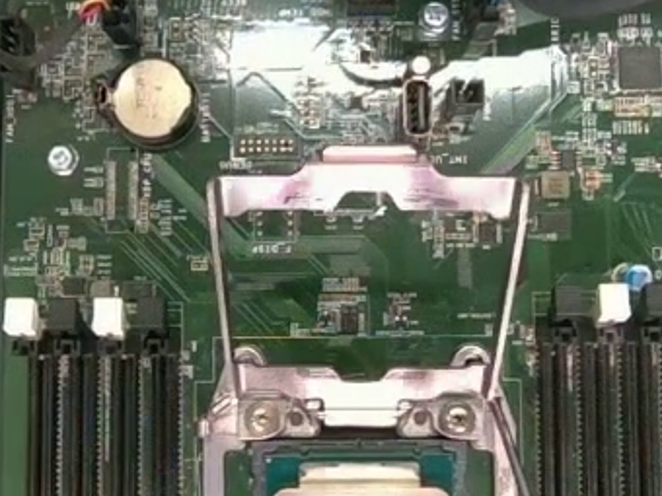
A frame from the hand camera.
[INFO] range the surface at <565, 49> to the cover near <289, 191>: 80 mm
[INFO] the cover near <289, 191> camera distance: 184 mm
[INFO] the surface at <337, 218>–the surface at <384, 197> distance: 13 mm
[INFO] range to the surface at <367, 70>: 197 mm
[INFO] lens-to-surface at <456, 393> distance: 183 mm
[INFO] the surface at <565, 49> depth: 197 mm
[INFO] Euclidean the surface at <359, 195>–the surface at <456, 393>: 53 mm
